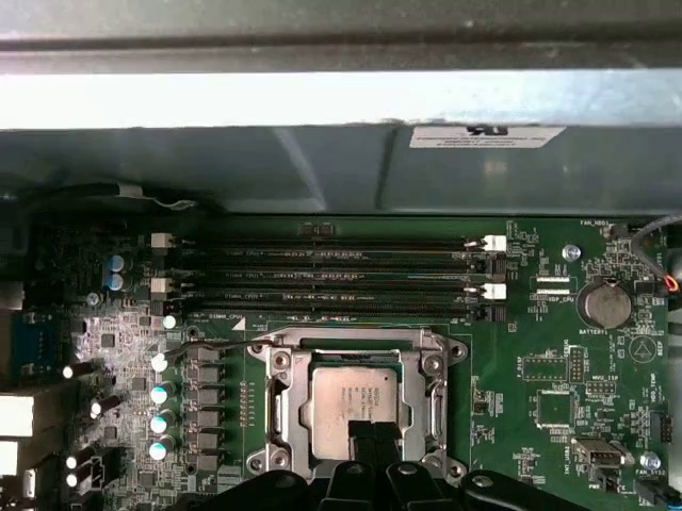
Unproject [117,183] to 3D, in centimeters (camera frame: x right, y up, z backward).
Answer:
(-8.4, 2.9, -15.8)

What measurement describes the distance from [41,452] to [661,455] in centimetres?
28.3

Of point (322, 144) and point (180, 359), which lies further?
point (180, 359)

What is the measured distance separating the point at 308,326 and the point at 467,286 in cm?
7.6

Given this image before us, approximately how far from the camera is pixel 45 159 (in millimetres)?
127

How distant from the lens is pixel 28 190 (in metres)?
0.151

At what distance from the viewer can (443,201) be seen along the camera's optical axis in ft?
0.567

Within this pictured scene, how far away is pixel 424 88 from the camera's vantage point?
52mm

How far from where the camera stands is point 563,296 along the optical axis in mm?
195

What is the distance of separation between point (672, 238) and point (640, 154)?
14.2cm

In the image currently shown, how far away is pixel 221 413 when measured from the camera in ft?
0.653

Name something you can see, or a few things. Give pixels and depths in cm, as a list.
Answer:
- coin battery [605,307]: 18.8 cm
- case wall [321,160]: 10.9 cm
- cpu cover [279,396]: 19.4 cm

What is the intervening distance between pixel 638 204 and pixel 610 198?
0.022 metres

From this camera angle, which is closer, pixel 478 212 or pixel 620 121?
pixel 620 121

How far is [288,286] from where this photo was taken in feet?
0.659

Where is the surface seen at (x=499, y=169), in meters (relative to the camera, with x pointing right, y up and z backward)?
(0.045, 0.026, -0.119)

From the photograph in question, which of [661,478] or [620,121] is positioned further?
[661,478]

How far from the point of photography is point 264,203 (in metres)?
0.196
